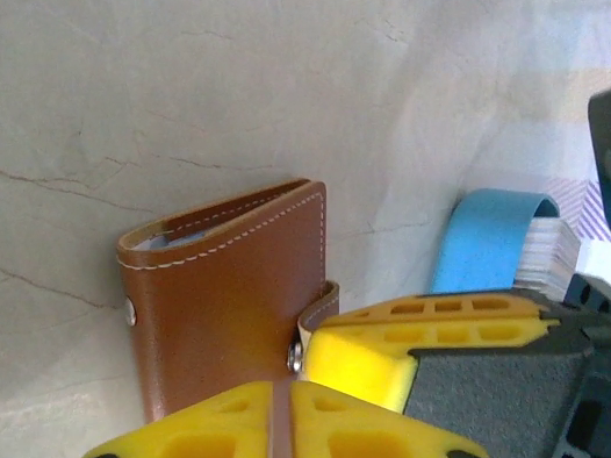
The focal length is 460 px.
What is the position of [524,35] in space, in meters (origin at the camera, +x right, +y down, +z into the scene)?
(0.148, -0.131, 0.317)

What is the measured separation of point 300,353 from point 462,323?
0.164ft

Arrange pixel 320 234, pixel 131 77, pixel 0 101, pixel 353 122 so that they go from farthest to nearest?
pixel 353 122, pixel 320 234, pixel 131 77, pixel 0 101

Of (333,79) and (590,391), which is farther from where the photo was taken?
(333,79)

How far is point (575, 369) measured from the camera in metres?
0.100

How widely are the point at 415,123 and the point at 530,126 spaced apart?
205 millimetres

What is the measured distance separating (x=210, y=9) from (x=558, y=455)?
0.451 feet

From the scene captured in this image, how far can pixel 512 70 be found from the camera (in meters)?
0.312

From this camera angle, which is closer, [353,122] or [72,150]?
[72,150]

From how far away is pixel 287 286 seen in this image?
0.451 feet

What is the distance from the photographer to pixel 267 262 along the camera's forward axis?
5.00 inches

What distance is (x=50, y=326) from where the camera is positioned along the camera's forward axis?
0.099 m

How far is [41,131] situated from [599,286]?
0.537ft

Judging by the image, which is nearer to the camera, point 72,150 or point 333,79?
point 72,150

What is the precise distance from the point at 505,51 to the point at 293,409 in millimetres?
290

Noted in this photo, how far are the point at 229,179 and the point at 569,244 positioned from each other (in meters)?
0.213

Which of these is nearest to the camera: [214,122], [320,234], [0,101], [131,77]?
[0,101]

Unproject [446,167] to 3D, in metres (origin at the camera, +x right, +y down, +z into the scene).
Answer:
(0.077, -0.033, 0.256)

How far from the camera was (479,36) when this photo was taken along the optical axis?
0.840 ft

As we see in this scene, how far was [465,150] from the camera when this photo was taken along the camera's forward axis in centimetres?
27.3

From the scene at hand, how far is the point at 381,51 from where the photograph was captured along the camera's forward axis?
7.19 inches

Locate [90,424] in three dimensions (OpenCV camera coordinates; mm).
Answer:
(-54, 50, 111)

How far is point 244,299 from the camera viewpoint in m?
0.121
